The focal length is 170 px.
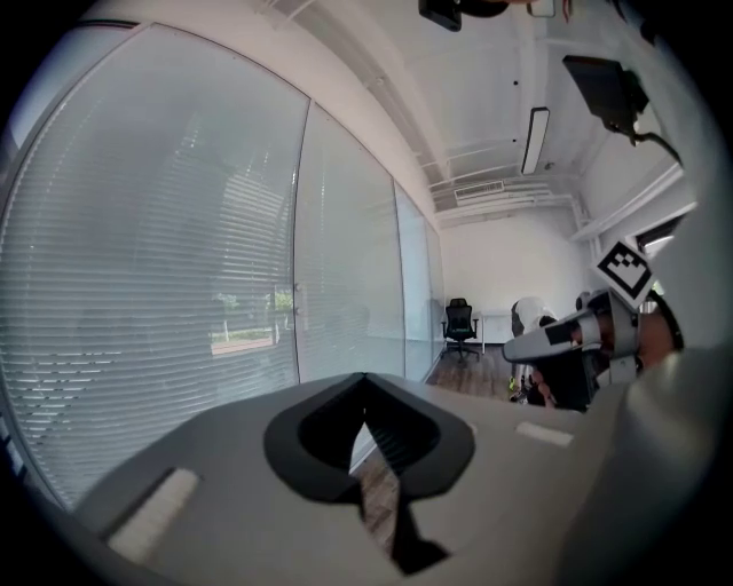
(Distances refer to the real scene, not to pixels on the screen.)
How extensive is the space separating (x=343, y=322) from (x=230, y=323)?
45.3cm

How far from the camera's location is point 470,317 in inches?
96.89

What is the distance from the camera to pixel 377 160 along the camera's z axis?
113.5 cm

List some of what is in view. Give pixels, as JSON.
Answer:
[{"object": "blinds", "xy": [139, 333]}]

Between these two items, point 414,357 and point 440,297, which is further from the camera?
point 440,297

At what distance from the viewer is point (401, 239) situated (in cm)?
135.9

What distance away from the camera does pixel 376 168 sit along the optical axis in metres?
1.111

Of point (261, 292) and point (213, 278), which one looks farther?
point (261, 292)

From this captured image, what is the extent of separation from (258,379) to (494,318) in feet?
10.596

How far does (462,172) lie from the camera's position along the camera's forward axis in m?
2.192

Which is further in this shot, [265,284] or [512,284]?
[512,284]

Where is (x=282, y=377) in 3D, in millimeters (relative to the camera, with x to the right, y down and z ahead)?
(-266, 280, 506)

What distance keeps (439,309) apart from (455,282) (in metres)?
0.778

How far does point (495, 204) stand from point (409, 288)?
2.319 metres

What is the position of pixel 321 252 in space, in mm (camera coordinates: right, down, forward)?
(-170, -163, 678)

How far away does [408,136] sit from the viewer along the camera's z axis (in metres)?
1.741

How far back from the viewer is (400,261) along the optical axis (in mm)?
1311

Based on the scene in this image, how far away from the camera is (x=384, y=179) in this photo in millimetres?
1196
